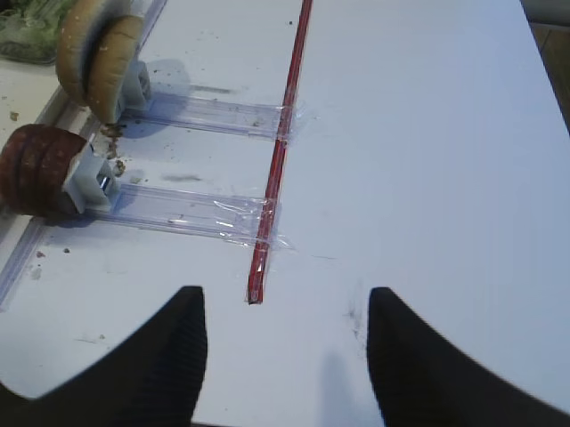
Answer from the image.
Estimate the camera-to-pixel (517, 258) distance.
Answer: 32.9 centimeters
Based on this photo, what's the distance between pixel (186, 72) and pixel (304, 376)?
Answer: 30.7 centimeters
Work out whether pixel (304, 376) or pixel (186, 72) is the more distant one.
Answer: pixel (186, 72)
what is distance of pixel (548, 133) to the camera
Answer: 40.9 centimeters
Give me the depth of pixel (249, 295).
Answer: 30.1 centimeters
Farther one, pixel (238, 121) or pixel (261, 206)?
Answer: pixel (238, 121)
